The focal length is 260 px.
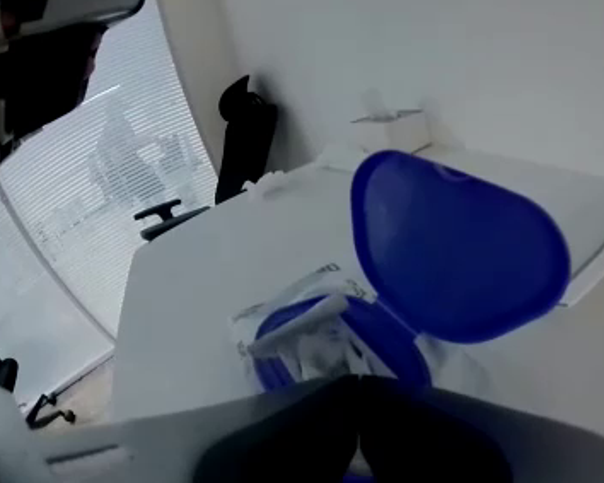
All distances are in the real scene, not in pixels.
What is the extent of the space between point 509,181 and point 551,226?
30.4 centimetres

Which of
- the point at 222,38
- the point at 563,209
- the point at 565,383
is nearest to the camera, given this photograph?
the point at 565,383

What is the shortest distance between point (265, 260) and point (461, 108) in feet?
1.390

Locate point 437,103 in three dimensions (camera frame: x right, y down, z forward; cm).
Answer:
(24.8, -27.2, 41.6)

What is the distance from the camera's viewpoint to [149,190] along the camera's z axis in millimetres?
1317

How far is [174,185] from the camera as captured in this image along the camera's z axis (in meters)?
1.354

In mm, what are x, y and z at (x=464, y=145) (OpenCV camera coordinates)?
(301, -188, 410)

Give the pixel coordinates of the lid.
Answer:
[459, 246]

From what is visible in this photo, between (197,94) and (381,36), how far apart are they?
3.558 feet

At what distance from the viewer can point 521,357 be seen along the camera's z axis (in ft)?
0.332

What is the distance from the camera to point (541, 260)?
62 mm

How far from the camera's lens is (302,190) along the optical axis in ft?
1.365

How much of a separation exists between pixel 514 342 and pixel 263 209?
354mm

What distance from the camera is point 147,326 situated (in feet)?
0.825

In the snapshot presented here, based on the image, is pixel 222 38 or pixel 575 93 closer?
pixel 575 93

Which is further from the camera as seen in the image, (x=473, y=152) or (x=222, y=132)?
(x=222, y=132)

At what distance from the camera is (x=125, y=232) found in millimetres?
1335

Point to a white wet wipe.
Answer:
(297,342)

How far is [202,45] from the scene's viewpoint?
3.690 feet
